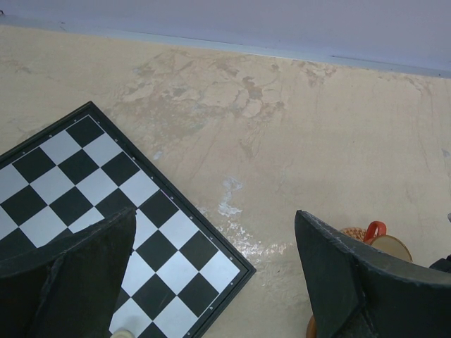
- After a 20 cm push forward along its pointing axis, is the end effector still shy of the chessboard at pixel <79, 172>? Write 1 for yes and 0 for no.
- 0
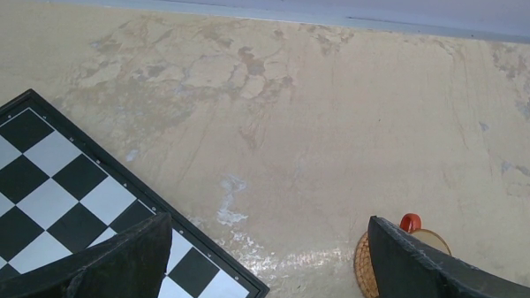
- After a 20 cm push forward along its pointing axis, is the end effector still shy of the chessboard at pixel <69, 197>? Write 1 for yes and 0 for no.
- 0
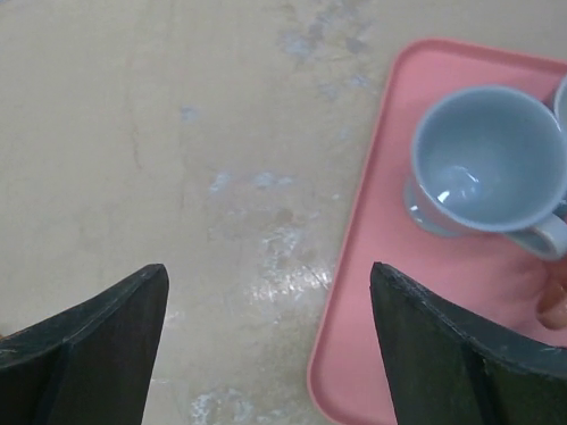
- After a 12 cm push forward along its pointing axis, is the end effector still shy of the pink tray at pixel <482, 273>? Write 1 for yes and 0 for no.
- 0
